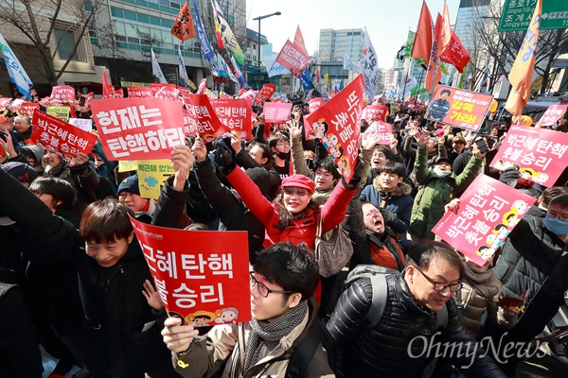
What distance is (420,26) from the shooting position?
885 cm

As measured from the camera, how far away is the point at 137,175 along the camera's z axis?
9.00ft

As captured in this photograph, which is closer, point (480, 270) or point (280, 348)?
point (280, 348)

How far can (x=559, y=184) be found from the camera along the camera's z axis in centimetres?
438

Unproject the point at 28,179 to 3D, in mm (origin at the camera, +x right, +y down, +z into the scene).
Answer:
(-2452, -96, 2834)

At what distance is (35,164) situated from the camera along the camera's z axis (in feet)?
14.8

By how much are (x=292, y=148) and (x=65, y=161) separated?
287 centimetres

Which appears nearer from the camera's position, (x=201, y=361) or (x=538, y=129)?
(x=201, y=361)

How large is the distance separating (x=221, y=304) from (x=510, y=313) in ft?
7.33

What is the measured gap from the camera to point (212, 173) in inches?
99.3

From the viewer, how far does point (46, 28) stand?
19.3 m

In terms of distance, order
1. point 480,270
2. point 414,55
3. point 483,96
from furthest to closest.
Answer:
1. point 414,55
2. point 483,96
3. point 480,270

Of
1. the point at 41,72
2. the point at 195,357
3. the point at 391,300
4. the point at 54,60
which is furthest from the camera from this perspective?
the point at 54,60

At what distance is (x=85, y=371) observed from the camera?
2.64 m

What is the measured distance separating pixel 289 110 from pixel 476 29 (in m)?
22.0

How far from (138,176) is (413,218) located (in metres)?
3.64

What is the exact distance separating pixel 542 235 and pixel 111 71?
34.4 metres

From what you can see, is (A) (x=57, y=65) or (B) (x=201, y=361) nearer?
(B) (x=201, y=361)

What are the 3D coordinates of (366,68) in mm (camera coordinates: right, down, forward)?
(2772, -4039, 9867)

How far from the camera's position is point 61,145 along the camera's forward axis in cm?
349

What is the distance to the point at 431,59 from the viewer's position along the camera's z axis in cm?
916

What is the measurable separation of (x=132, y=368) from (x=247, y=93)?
320 inches

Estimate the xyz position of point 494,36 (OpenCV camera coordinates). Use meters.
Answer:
(16.41, -11.91, 22.97)
